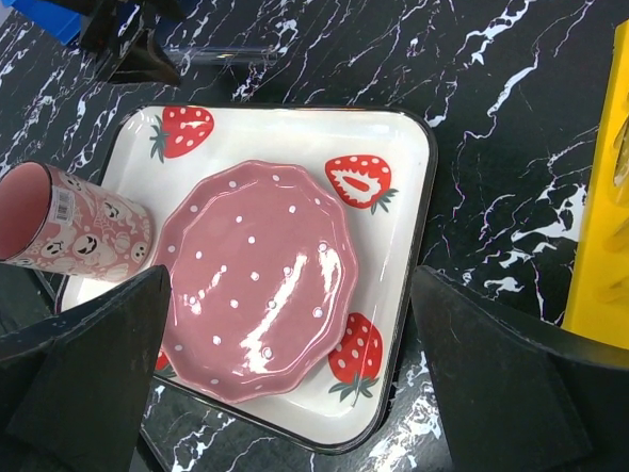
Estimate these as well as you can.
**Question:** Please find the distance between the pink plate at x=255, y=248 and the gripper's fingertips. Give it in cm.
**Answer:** 21.1 centimetres

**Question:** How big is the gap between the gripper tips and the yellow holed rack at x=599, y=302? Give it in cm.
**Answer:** 21.2 centimetres

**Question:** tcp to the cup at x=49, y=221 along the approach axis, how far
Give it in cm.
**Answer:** 12.3 centimetres

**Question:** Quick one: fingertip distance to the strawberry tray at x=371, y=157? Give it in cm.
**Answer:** 22.0 centimetres

